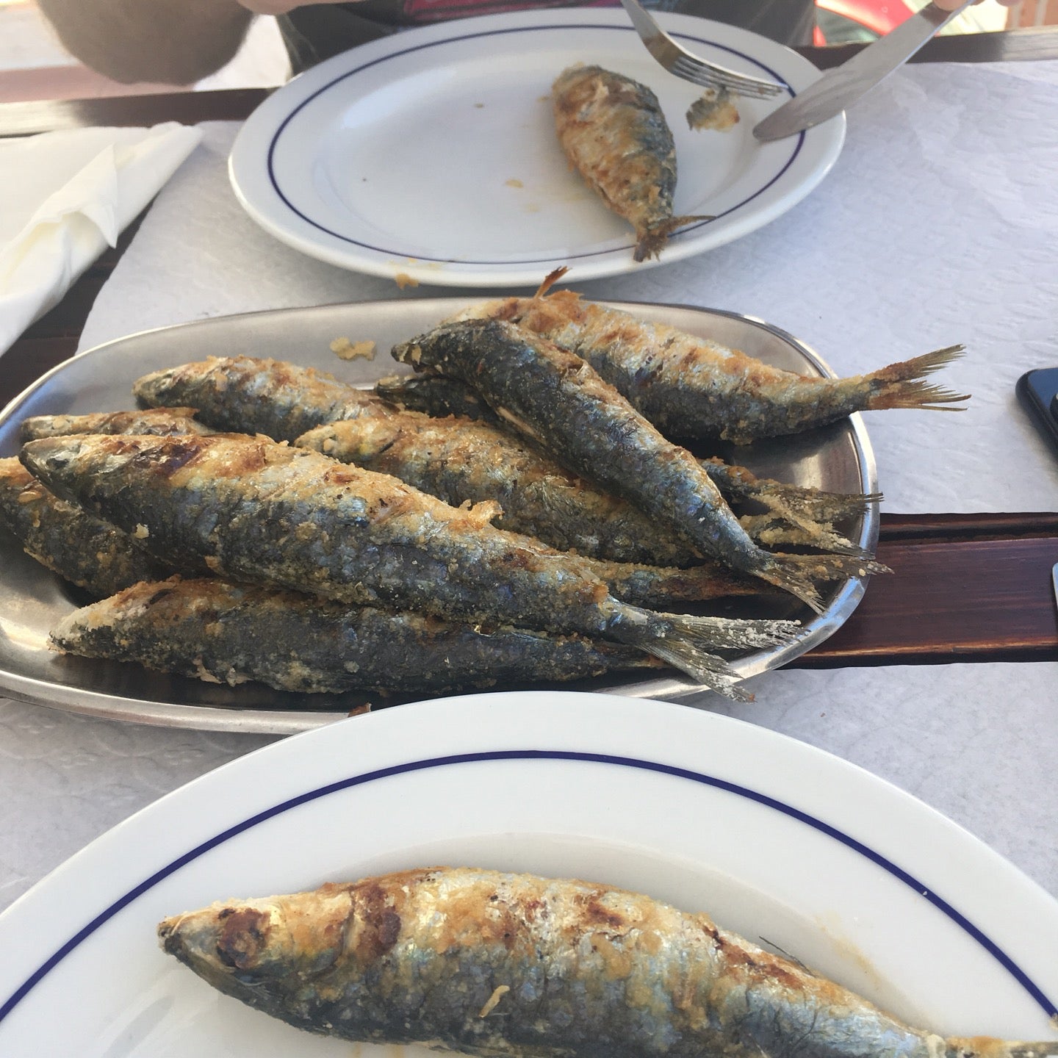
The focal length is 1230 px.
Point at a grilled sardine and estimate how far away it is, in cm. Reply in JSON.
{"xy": [360, 540], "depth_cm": 32.9}
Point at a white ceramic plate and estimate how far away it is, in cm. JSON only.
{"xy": [497, 153], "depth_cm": 52.9}
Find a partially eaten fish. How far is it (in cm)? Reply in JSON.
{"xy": [621, 150], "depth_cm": 47.7}
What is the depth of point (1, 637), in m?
0.351
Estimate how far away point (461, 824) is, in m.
0.301
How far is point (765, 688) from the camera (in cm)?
34.1
